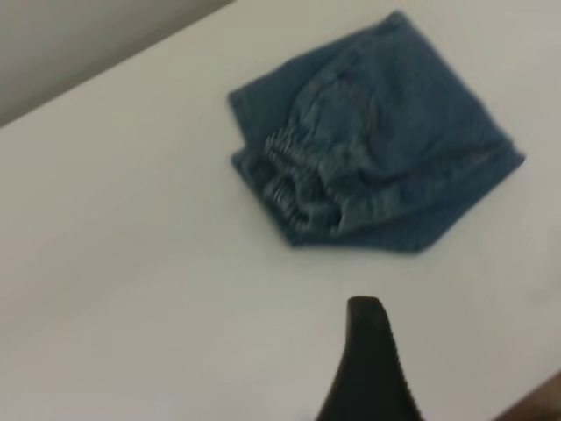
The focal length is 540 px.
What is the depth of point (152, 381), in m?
0.54
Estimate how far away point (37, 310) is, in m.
0.56
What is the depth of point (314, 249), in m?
0.58
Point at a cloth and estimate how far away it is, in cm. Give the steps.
Position in the image: (371, 149)
Edges: (272, 214), (454, 74)
Span in pixels = √((454 - 272)² + (214 - 74)²) = 230 px
Real span ≈ 26.7 cm
Depth = focal length × real span / span in pixels = 540 × 26.7 / 230 = 62.7 cm
